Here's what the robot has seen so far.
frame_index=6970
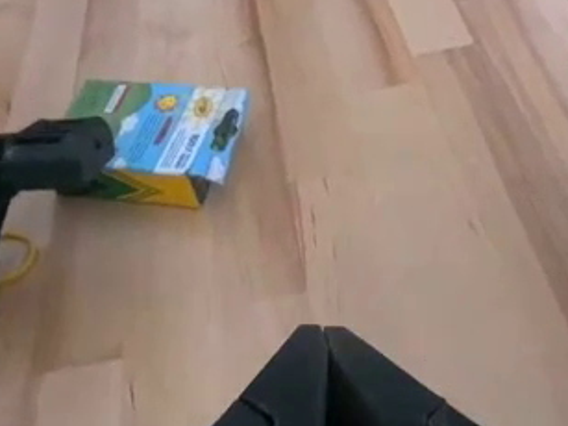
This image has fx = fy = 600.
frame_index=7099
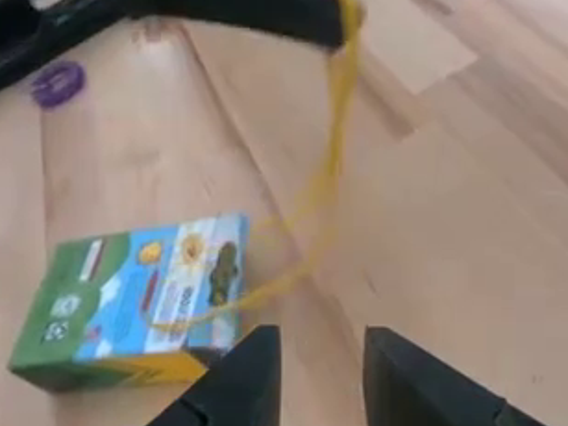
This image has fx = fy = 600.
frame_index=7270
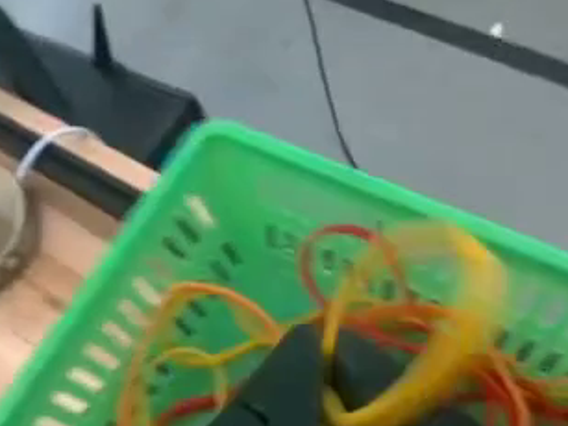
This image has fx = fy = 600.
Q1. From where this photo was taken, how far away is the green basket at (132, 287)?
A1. Around 15.9 cm.

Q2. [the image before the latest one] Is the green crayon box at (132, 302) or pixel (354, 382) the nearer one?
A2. Pixel (354, 382).

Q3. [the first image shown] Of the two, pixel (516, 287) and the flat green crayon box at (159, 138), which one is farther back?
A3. The flat green crayon box at (159, 138).

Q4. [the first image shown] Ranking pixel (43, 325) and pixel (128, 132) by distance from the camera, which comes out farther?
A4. Pixel (128, 132).

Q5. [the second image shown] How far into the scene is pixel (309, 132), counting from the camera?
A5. Around 34.2 cm.

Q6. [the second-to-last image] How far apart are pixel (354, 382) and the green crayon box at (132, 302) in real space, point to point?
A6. Around 10.6 cm.

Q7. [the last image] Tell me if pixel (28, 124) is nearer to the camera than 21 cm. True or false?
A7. False.

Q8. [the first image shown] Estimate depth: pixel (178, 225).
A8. Around 33.2 cm.

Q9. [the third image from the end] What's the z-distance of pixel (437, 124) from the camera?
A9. Around 35.3 cm.

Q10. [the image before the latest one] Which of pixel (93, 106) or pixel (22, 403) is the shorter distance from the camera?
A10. Pixel (22, 403).

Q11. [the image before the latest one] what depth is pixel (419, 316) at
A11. Around 23.8 cm.

